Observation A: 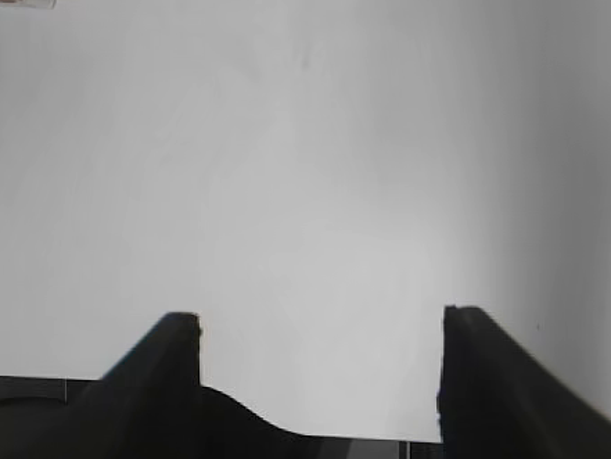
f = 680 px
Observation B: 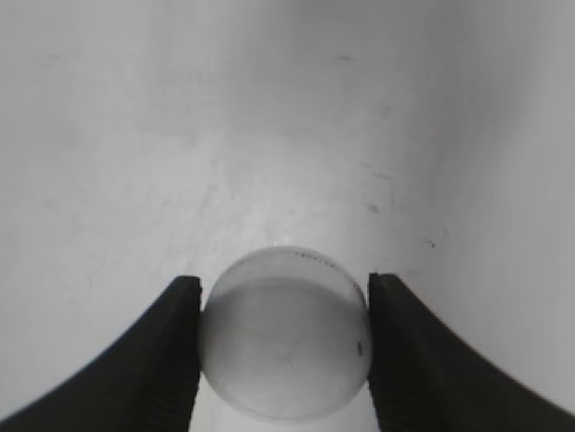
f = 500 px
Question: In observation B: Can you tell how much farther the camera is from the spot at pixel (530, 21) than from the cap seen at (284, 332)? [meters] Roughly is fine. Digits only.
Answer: 0.08

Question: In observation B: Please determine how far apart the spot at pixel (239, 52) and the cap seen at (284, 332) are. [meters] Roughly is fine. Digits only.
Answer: 0.13

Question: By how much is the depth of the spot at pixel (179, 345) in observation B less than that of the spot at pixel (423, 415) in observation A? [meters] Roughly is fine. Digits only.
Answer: 0.25

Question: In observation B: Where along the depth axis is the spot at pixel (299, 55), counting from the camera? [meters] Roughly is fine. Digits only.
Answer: 0.20

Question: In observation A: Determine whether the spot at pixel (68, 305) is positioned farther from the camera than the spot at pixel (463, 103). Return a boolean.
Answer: True

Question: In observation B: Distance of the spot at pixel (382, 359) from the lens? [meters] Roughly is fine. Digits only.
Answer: 0.11

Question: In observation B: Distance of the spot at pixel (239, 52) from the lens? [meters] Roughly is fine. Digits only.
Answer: 0.20

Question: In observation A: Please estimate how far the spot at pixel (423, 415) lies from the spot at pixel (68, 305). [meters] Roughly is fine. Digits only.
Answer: 0.20

